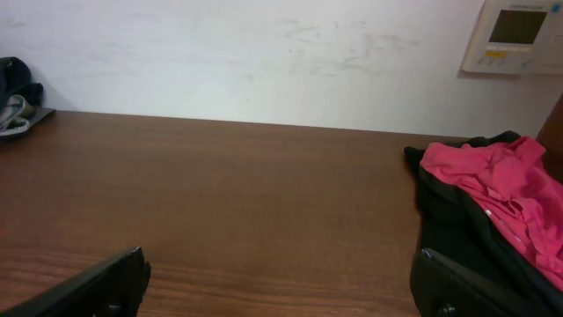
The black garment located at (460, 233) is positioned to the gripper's right.
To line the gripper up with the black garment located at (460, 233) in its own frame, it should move 22 centimeters right and 16 centimeters down.
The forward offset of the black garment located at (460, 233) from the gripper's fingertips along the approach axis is 21 centimeters.
